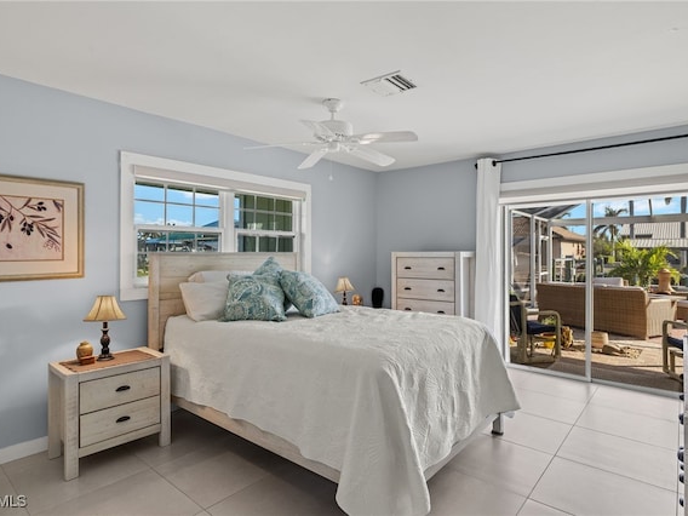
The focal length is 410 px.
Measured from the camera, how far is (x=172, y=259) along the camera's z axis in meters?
3.41

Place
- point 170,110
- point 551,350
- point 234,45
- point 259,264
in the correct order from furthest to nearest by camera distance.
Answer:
point 551,350
point 259,264
point 170,110
point 234,45

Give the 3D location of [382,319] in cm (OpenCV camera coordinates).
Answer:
(29, 47, 313)

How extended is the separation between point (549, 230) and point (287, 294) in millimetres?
3225

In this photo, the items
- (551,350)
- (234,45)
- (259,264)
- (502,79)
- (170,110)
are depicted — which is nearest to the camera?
(234,45)

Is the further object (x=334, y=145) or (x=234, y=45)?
(x=334, y=145)

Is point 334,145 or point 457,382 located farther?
point 334,145

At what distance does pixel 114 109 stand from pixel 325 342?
8.29ft

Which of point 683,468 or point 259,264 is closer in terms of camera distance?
point 683,468

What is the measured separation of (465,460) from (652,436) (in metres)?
1.51

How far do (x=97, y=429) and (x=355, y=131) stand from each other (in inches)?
123

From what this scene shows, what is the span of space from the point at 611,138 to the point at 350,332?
3.45 meters

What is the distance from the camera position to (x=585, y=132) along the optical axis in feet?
13.2

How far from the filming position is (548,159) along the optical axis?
4511 millimetres

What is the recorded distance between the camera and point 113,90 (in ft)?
9.53

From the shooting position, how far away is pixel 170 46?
7.60ft

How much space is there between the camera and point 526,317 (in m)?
4.88

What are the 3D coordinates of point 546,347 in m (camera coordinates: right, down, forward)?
(2.39, 1.05, 4.90)

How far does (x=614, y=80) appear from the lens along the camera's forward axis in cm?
286

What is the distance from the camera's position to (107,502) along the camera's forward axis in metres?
2.21

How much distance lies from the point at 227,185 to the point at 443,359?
8.73ft

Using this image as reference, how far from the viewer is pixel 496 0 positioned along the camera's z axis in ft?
6.39

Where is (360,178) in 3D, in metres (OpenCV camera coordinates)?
(0.22, -1.10, 5.66)
